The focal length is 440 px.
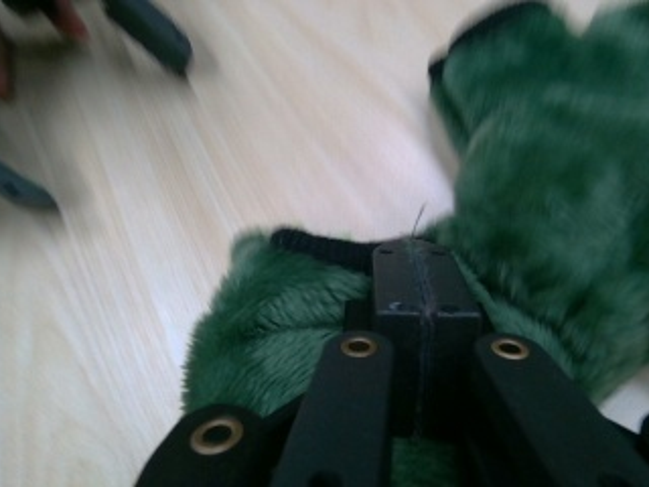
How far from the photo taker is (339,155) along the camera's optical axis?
0.573 ft

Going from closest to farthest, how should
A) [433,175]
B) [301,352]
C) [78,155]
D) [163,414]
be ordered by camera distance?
[301,352] → [163,414] → [433,175] → [78,155]

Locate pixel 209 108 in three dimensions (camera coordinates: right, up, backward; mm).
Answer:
(-50, 60, -201)

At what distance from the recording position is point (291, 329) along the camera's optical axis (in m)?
0.097

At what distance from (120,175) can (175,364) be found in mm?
89

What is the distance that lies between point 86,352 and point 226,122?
10.4 centimetres

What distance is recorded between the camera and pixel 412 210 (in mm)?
157

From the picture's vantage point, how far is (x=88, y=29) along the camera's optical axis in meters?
0.247

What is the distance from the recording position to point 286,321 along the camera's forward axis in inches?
3.83

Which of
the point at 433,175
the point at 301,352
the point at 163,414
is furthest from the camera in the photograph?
the point at 433,175

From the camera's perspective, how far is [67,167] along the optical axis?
0.654ft

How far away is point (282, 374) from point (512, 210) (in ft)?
0.209

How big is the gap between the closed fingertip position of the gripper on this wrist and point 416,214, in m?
0.050

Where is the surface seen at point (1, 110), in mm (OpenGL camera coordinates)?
(-155, 64, -227)

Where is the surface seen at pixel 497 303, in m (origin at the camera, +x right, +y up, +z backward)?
(0.034, -0.012, -0.083)

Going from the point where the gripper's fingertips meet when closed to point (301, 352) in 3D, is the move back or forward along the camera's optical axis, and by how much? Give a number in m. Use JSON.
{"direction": "back", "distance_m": 0.018}

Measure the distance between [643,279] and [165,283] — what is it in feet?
0.476

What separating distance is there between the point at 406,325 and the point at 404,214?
3.42 inches

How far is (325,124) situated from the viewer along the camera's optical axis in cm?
18.4

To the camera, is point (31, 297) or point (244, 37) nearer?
point (31, 297)

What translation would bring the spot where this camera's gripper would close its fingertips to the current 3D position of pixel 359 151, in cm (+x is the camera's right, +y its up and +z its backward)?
(-0.5, 4.3, -6.3)

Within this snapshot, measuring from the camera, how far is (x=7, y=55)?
236 mm

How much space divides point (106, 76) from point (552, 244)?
221 mm

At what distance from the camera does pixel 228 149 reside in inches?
7.36

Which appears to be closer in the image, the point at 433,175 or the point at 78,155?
the point at 433,175

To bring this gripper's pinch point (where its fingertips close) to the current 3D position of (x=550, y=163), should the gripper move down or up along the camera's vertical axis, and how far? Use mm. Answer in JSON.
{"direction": "up", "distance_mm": 25}

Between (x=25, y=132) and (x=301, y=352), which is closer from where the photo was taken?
(x=301, y=352)
